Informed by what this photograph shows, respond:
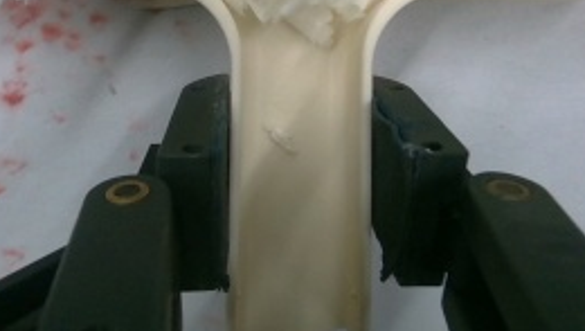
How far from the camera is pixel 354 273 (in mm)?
95

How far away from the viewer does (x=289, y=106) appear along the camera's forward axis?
0.09m

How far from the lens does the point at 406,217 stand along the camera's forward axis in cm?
6.8

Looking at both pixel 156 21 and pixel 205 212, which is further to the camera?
pixel 156 21

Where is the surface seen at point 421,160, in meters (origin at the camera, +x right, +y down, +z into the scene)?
(0.017, -0.001, 0.065)

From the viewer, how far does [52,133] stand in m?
0.10

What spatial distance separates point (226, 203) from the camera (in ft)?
0.24

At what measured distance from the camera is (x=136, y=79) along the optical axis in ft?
0.34

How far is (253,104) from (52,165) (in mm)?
49

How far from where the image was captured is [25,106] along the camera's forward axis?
10.4 cm

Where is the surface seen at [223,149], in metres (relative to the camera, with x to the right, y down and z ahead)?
(-0.010, -0.002, 0.071)

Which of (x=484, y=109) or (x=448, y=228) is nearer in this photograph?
(x=448, y=228)

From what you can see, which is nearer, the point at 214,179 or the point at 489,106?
the point at 214,179

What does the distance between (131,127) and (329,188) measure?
0.05 metres

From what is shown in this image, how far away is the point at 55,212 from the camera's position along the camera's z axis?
0.354 feet

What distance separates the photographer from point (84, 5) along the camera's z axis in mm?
102

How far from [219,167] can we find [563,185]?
8.8 cm

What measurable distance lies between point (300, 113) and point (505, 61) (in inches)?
2.01

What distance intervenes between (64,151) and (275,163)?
0.162 feet

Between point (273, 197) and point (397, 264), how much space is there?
29 mm

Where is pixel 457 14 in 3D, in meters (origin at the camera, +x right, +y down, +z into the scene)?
(0.036, -0.033, 0.108)
